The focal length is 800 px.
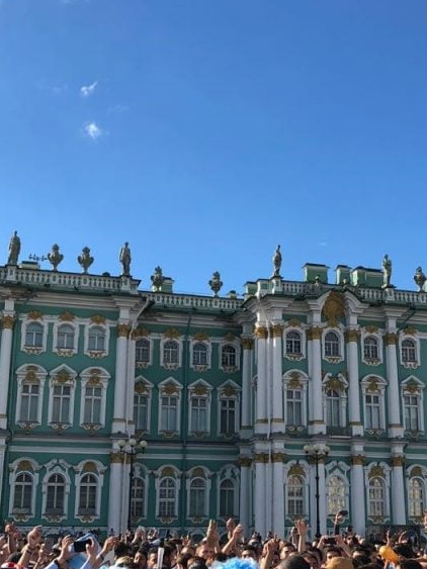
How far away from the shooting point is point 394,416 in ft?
145

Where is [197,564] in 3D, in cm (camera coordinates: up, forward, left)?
(-338, 944, 19)

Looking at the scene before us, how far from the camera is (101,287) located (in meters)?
43.6

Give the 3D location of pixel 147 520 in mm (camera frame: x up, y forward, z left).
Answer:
(-12652, 42005, 3539)

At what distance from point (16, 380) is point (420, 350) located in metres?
22.9

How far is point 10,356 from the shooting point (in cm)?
4115

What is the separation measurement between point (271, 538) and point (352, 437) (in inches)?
1206

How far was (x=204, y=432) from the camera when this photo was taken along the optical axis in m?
44.3

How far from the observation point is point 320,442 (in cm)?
4191

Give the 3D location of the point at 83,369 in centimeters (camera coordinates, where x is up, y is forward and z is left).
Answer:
(-451, 4213, 685)

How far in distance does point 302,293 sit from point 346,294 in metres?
2.53

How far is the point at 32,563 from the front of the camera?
40.2 feet

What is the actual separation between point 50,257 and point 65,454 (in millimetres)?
10893

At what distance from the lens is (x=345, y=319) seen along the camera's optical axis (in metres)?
45.0

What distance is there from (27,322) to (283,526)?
17035mm

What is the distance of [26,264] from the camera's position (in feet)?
143

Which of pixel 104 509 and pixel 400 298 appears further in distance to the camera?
pixel 400 298

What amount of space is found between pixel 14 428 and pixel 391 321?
21.7 m

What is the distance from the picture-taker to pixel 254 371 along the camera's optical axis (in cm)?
4445
